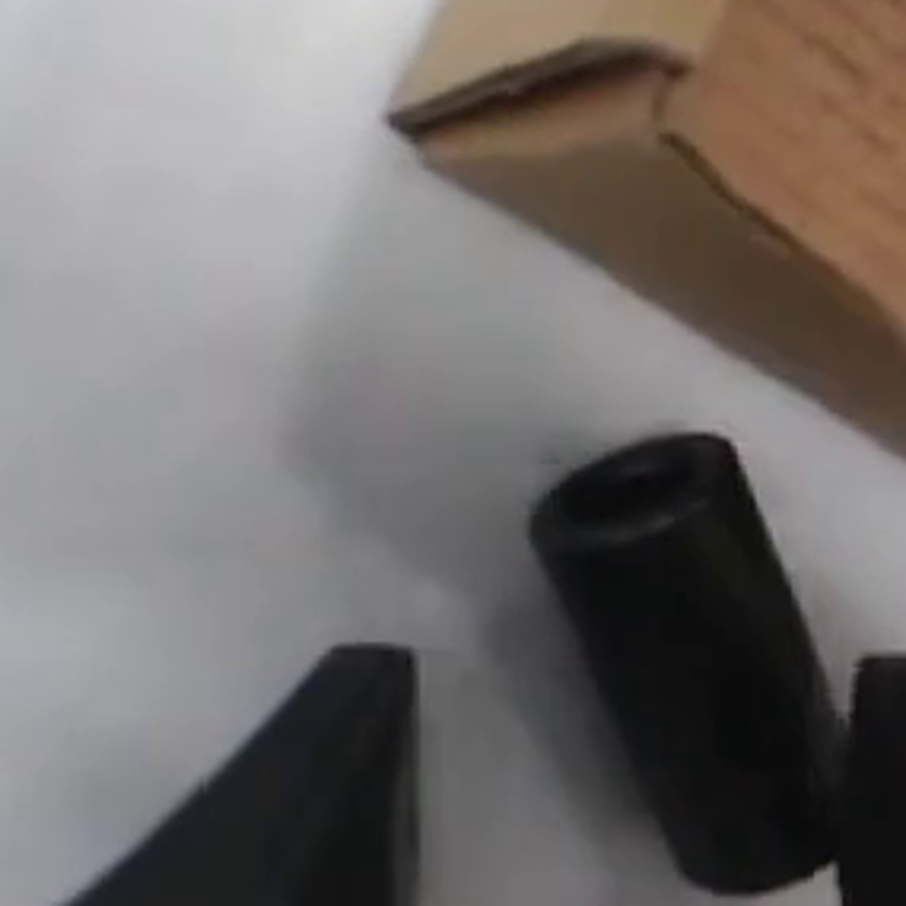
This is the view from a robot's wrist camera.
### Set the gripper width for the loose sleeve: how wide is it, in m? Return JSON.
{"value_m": 0.017}

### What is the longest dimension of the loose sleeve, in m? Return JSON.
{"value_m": 0.036}

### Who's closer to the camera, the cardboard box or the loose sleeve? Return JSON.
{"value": "cardboard box"}

